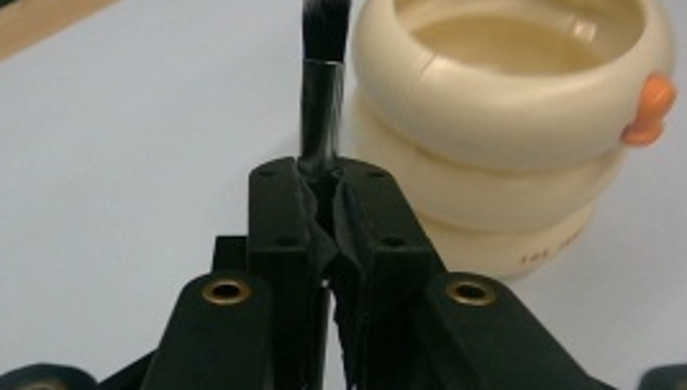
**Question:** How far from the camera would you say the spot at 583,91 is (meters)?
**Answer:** 0.170m

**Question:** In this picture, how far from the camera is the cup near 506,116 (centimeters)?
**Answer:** 17.2cm

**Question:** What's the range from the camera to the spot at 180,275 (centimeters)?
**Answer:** 23.9cm

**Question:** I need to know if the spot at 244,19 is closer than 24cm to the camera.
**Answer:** No

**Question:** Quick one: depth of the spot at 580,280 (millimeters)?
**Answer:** 241mm

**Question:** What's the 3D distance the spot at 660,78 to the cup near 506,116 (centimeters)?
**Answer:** 4.7cm

